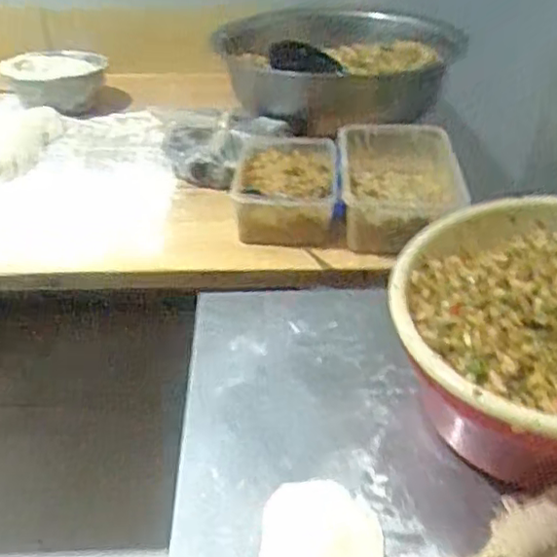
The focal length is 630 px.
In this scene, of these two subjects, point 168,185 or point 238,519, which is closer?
point 238,519

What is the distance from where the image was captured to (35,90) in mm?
1198

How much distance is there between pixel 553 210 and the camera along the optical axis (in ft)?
1.988

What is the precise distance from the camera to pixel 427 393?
24.07 inches

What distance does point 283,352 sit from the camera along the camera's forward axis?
0.660m

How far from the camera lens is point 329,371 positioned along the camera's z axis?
635 millimetres

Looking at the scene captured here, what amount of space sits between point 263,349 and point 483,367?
24.8 centimetres

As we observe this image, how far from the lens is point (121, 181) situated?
119.3 cm

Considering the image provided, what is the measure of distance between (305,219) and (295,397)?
1.188ft

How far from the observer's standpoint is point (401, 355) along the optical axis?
0.644 m

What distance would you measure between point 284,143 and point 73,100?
450 millimetres

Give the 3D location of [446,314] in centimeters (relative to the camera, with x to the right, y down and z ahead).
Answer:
(13.9, 2.9, 52.3)

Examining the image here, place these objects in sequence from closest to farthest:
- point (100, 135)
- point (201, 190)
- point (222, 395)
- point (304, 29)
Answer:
point (222, 395), point (201, 190), point (100, 135), point (304, 29)

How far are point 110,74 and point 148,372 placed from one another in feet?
2.425

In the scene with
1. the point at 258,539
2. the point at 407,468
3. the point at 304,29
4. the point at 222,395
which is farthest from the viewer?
the point at 304,29

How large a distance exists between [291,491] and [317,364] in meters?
0.149

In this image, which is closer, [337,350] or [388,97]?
[337,350]

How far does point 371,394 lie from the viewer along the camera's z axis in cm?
60.9

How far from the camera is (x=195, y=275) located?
0.896m

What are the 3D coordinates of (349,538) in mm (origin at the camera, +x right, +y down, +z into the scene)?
(55, 202, 488)

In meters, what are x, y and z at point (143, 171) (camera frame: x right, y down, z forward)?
(-0.245, -0.193, 1.153)

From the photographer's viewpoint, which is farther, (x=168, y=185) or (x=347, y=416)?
(x=168, y=185)

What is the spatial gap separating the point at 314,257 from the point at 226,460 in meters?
0.398
